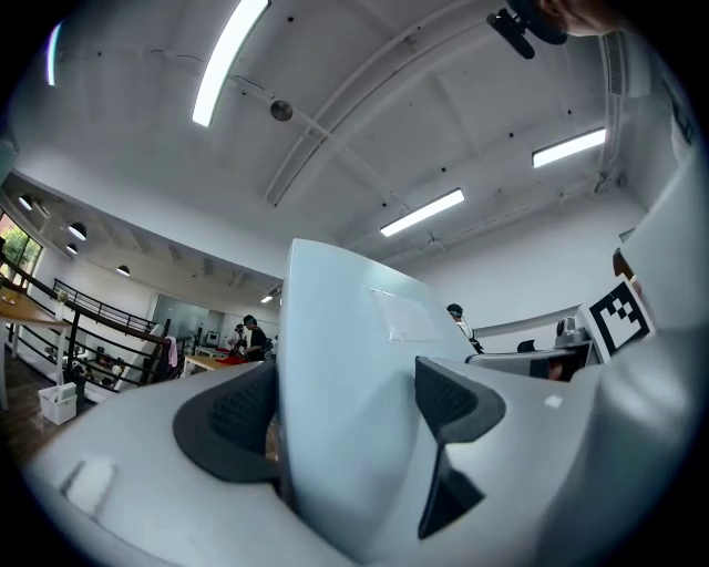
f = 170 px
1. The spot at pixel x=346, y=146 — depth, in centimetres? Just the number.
151.6
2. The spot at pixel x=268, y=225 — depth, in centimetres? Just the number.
259.9
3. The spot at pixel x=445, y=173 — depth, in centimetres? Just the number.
207.5
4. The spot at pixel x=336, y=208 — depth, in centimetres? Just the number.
297.0
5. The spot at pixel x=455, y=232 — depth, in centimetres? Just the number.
313.1
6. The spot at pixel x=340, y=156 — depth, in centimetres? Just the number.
205.6
